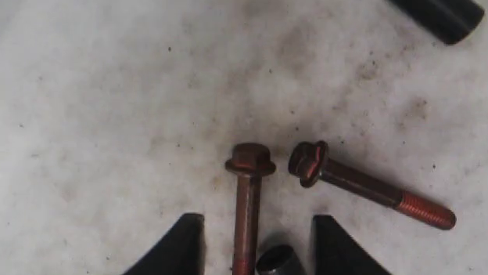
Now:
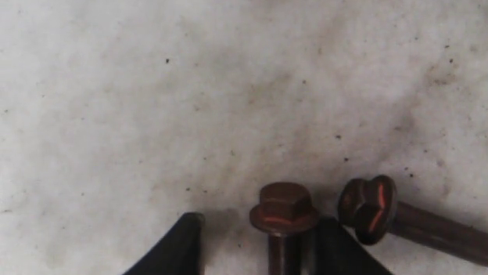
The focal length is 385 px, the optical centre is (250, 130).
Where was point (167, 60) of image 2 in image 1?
[169, 49]
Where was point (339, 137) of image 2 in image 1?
[292, 112]
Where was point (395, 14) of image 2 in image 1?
[336, 27]
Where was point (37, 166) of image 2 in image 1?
[61, 122]
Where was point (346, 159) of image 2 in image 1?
[297, 128]
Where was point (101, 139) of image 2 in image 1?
[114, 104]
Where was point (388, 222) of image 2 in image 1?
[320, 171]
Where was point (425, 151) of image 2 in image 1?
[353, 125]
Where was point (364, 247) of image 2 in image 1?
[306, 194]
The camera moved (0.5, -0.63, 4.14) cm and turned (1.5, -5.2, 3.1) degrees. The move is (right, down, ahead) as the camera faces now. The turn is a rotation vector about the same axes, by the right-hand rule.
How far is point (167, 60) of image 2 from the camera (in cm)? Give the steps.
Match in image 1: (169, 49)
Lens distortion: small
With the camera's turn undone = (169, 49) rotated by (-1.5, 5.2, -3.1) degrees = (201, 64)
Disparity in x = 201 - 167 = 34 px
Pixels from centre = 201 - 250 = -49 px
Depth = (focal length * move right - pixels from centre * move ahead) / disparity = (385 * 0.5 - (-49) * 4.14) / 34 = (192.5 - (-202.86)) / 34 = 395.36 / 34 = 11.6 cm
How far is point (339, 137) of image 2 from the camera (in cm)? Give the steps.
Match in image 1: (292, 112)
Lens distortion: small
With the camera's turn undone = (292, 112) rotated by (-1.5, 5.2, -3.1) degrees = (327, 119)
Disparity in y = 119 - 137 = -18 px
Pixels from centre = 119 - 130 = -11 px
Depth = (focal length * move down - pixels from centre * move ahead) / disparity = (385 * (-0.63) - (-11) * 4.14) / (-18) = (-242.55 - (-45.54)) / (-18) = -197.01 / (-18) = 10.9 cm
